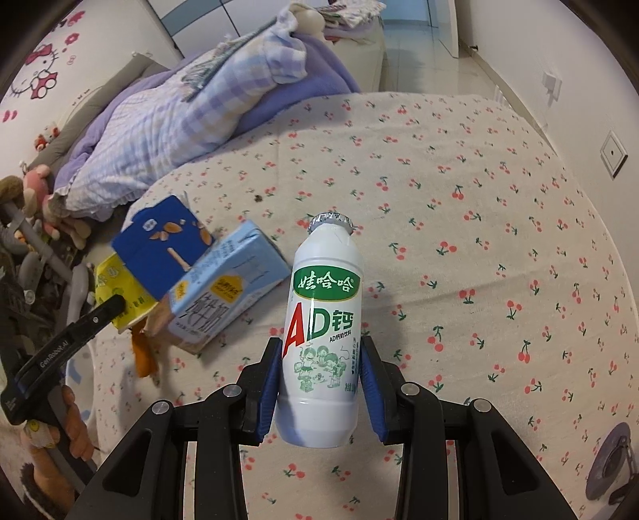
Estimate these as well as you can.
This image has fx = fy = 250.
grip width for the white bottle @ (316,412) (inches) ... 1.3
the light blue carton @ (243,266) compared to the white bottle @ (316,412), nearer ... white bottle
